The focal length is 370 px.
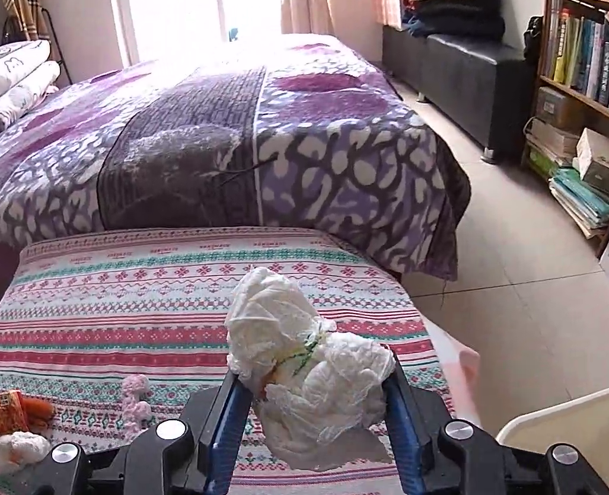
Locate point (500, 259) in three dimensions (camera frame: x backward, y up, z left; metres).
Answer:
(-0.785, -0.023, -0.468)

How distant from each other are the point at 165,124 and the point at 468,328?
0.683 m

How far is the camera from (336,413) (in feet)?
0.294

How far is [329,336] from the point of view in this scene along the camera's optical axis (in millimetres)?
98

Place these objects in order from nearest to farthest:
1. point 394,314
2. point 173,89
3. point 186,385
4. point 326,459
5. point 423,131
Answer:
point 326,459
point 186,385
point 394,314
point 423,131
point 173,89

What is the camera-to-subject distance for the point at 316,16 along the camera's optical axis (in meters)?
1.986

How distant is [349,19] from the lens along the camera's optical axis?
2.056 m

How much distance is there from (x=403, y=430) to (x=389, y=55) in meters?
2.386

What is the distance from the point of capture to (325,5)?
1948 millimetres

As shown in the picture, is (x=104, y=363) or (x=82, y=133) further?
(x=82, y=133)

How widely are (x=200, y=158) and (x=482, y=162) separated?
103.4cm

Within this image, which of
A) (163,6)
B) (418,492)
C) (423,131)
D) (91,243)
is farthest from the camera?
(163,6)

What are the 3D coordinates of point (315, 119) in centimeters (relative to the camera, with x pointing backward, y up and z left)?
(-54.9, 20.1, -1.6)

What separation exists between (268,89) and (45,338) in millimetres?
616

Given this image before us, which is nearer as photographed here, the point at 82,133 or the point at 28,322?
the point at 28,322

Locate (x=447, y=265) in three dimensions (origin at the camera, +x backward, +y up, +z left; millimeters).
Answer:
(-555, -27, -228)

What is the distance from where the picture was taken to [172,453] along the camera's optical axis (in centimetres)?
6.4

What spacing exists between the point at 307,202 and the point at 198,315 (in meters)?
0.234

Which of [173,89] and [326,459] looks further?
[173,89]

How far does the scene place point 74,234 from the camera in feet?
1.740

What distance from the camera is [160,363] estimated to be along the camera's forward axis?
1.068 ft

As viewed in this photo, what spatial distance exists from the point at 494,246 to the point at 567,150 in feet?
1.399

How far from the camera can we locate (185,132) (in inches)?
21.92
